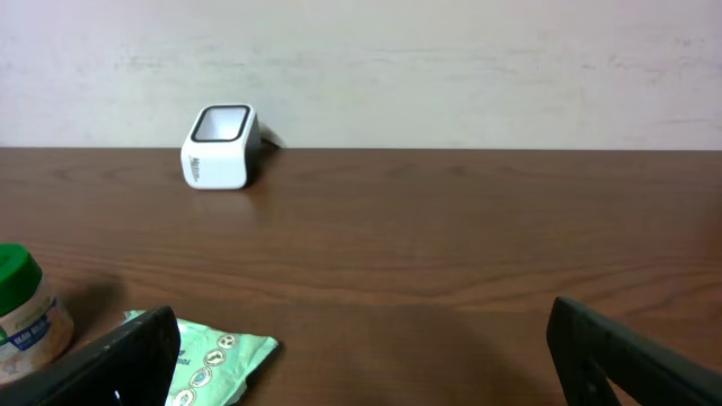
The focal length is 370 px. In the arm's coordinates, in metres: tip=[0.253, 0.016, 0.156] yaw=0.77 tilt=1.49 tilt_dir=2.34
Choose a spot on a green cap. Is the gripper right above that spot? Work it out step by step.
Green cap: pixel (20, 274)
Spot straight below the gripper: below the picture
Offset right in the picture: about -0.237 m
Offset up in the picture: about 0.126 m
Picture right, in the arm's axes = (cos(yaw), sin(yaw)) = (cos(0.77), sin(0.77)) = (0.718, 0.696)
Picture up, in the arm's axes = (-sin(yaw), cos(yaw)) = (-0.696, 0.718)
Move = offset right * picture right + offset up * picture up = -0.237 * (0.718, 0.696) + 0.126 * (-0.696, 0.718) = (-0.258, -0.074) m
New position = tip + move = (0.253, 0.016) + (-0.258, -0.074) = (-0.005, -0.058) m
Distance to move = sqrt((-0.258)^2 + (-0.074)^2) = 0.268 m
Lined up (within 0.02 m)? 0.268 >= 0.02, so no
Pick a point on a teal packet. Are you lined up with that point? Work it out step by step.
Teal packet: pixel (221, 355)
Spot straight below the gripper: below the picture
Offset right in the picture: about -0.101 m
Offset up in the picture: about 0.101 m
Picture right, in the arm's axes = (cos(yaw), sin(yaw)) = (cos(0.77), sin(0.77)) = (0.718, 0.696)
Picture up, in the arm's axes = (-sin(yaw), cos(yaw)) = (-0.696, 0.718)
Move = offset right * picture right + offset up * picture up = -0.101 * (0.718, 0.696) + 0.101 * (-0.696, 0.718) = (-0.143, 0.002) m
New position = tip + move = (0.253, 0.016) + (-0.143, 0.002) = (0.110, 0.018) m
Distance to move = sqrt((-0.143)^2 + 0.002^2) = 0.143 m
Lined up (within 0.02 m)? 0.143 >= 0.02, so no
